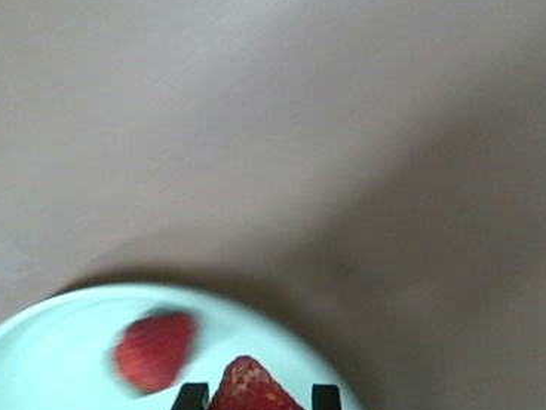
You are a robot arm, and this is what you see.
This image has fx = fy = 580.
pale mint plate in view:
yes
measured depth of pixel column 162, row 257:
25.5 cm
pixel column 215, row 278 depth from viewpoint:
25.5 cm
